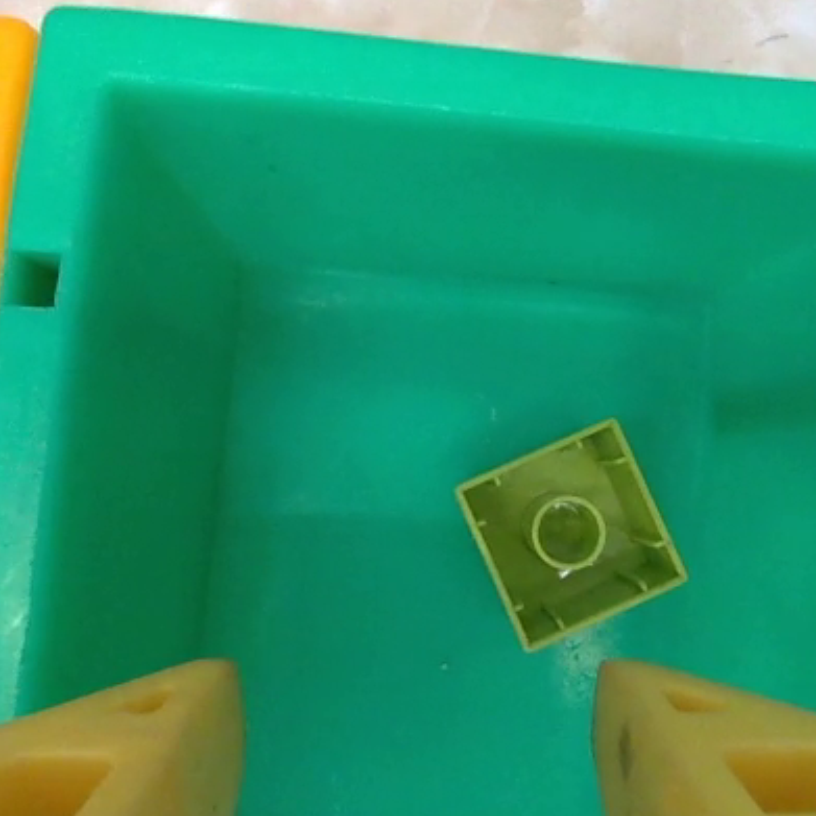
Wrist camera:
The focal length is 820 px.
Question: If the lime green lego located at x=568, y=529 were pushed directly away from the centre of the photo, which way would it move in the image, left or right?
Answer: Right

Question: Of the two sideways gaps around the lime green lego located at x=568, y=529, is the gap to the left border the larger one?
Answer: Yes

